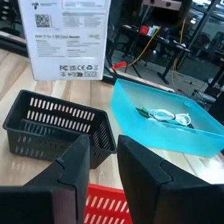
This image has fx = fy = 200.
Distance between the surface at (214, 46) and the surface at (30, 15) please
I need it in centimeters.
499.7 centimeters
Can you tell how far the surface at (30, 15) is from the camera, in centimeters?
18.9 centimeters
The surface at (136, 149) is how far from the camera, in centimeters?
8.9 centimeters
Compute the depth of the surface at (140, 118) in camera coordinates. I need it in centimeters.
39.3 centimeters
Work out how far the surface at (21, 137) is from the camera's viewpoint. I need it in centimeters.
25.2 centimeters
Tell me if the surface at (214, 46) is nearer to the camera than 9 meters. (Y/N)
Y
